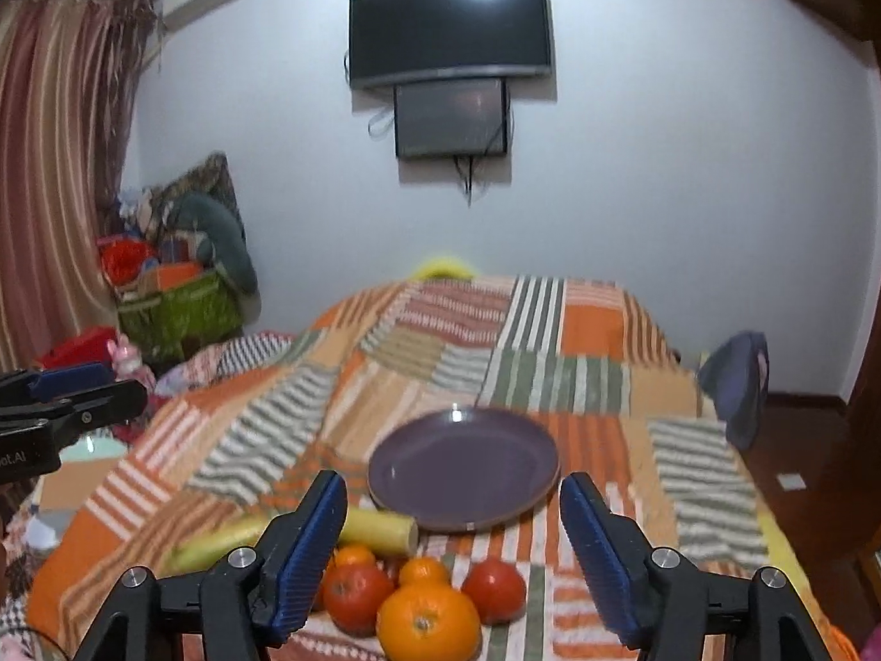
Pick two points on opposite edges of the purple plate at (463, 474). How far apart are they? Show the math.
Actual size ≈ 19.0 cm
Opposite edges: (366, 474), (559, 466)
Size in pixels = √((559 - 366)² + (474 - 466)²) = 193 px
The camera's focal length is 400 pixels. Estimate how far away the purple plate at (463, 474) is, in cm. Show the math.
Distance from the camera = focal length × actual size / size in pixels = 400 × 19.0 / 193 = 39.4 cm
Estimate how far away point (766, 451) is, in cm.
120.0
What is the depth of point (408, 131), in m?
1.163
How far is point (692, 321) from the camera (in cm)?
136.6
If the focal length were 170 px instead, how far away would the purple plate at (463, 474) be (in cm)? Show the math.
Distance from the camera = focal length × actual size / size in pixels = 170 × 19.0 / 193 = 16.7 cm
